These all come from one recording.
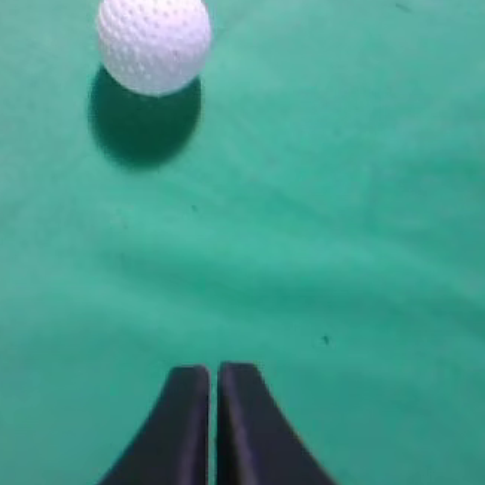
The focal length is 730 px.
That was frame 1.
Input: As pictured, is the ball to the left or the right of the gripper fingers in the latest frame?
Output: left
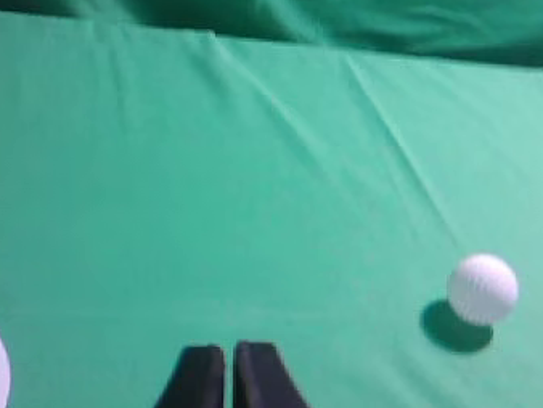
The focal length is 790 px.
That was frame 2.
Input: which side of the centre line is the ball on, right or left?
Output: right
